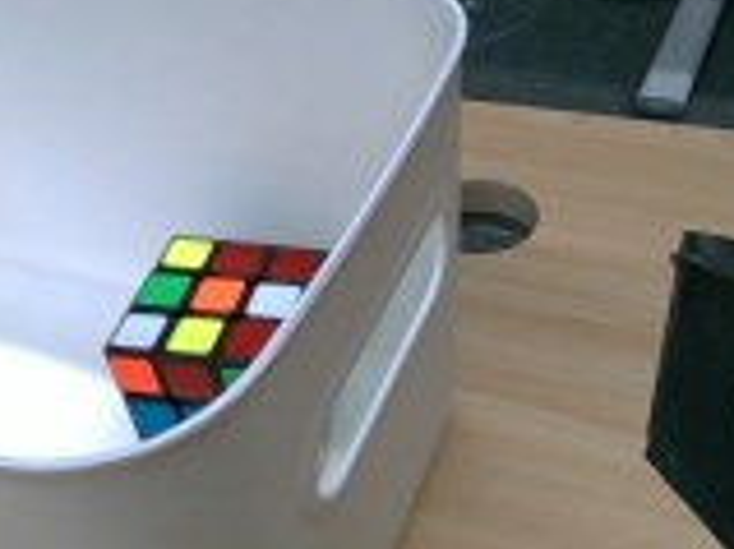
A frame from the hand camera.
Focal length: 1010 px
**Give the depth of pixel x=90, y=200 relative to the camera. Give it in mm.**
378

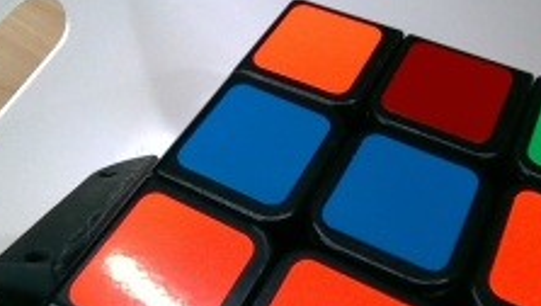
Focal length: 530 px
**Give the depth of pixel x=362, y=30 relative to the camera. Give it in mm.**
87

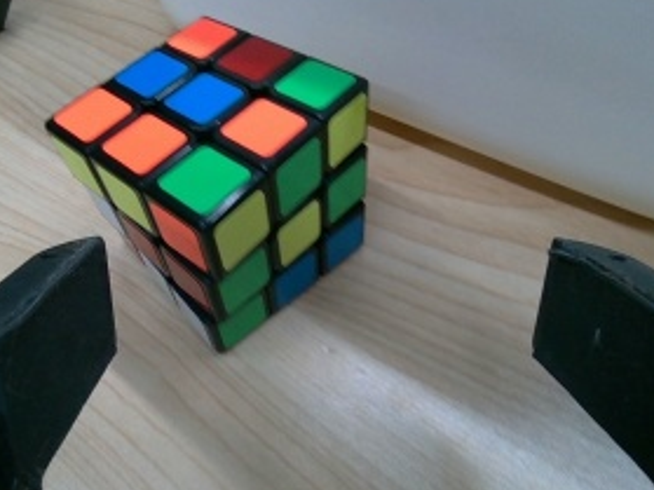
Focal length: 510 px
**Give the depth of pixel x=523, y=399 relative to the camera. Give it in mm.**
133

